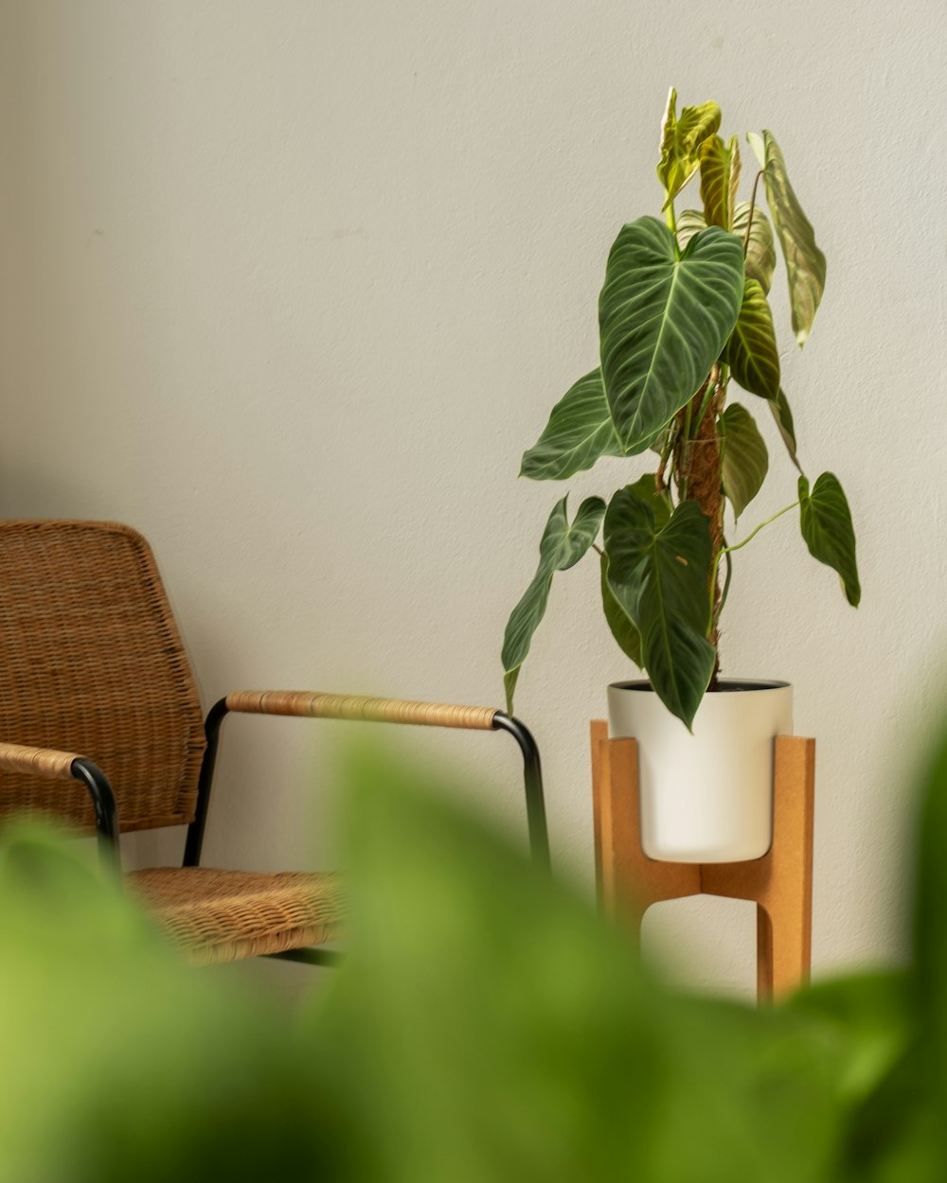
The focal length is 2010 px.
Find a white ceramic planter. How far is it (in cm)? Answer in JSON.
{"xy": [705, 769], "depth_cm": 231.8}
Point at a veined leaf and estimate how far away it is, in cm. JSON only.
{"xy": [663, 322], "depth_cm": 218.7}
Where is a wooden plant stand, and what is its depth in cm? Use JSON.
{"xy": [713, 878], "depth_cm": 243.6}
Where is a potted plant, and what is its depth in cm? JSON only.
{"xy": [687, 479], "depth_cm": 240.0}
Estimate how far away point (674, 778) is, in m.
2.33
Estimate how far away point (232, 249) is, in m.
3.20
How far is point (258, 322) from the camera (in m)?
3.20
